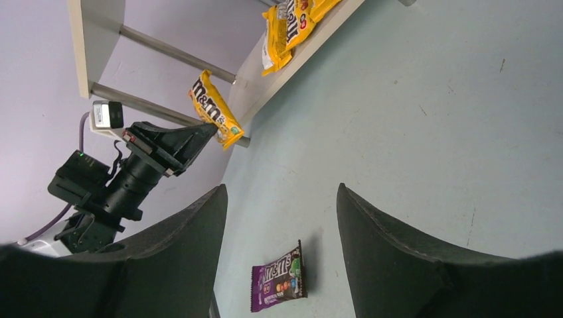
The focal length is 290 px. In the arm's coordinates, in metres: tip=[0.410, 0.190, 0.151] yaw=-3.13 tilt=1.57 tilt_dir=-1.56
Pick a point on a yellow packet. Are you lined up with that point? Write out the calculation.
Yellow packet: pixel (212, 108)
Where the gripper would land if lowered straight down: (445, 244)
Error right in the image ≈ -0.196 m
Error up in the image ≈ 0.250 m
Image right, in the arm's axes = (cos(yaw), sin(yaw)) = (cos(-3.13), sin(-3.13)) = (-1.000, -0.012)
Image up, in the arm's axes = (-sin(yaw), cos(yaw)) = (0.012, -1.000)
Move = error right × image right + error up × image up = -0.196 × (-1.000, -0.012) + 0.250 × (0.012, -1.000) = (0.199, -0.248) m
New position = tip + move = (0.410, 0.190) + (0.199, -0.248) = (0.609, -0.058) m
Length of the move = √(0.199² + (-0.248)²) = 0.318 m
Lined up (within 0.02 m)? 0.318 ≥ 0.02, so no
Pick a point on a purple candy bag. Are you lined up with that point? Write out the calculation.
Purple candy bag: pixel (278, 284)
Where the gripper would land if lowered straight down: (445, 244)
Error right in the image ≈ -0.213 m
Error up in the image ≈ 0.018 m, ignoring height (the point only appears below the landing spot because of the viewpoint)
Image right, in the arm's axes = (cos(yaw), sin(yaw)) = (cos(-3.13), sin(-3.13)) = (-1.000, -0.012)
Image up, in the arm's axes = (-sin(yaw), cos(yaw)) = (0.012, -1.000)
Move = error right × image right + error up × image up = -0.213 × (-1.000, -0.012) + 0.018 × (0.012, -1.000) = (0.213, -0.015) m
New position = tip + move = (0.410, 0.190) + (0.213, -0.015) = (0.623, 0.175) m
Length of the move = √(0.213² + (-0.015)²) = 0.214 m
Lined up (within 0.02 m)? 0.214 ≥ 0.02, so no
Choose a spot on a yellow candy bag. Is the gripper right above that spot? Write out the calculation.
Yellow candy bag: pixel (301, 23)
Where the gripper would land if lowered straight down: (445, 244)
Error right in the image ≈ -0.031 m
Error up in the image ≈ 0.288 m
Image right, in the arm's axes = (cos(yaw), sin(yaw)) = (cos(-3.13), sin(-3.13)) = (-1.000, -0.012)
Image up, in the arm's axes = (-sin(yaw), cos(yaw)) = (0.012, -1.000)
Move = error right × image right + error up × image up = -0.031 × (-1.000, -0.012) + 0.288 × (0.012, -1.000) = (0.034, -0.288) m
New position = tip + move = (0.410, 0.190) + (0.034, -0.288) = (0.444, -0.098) m
Length of the move = √(0.034² + (-0.288)²) = 0.290 m
Lined up (within 0.02 m)? 0.290 ≥ 0.02, so no
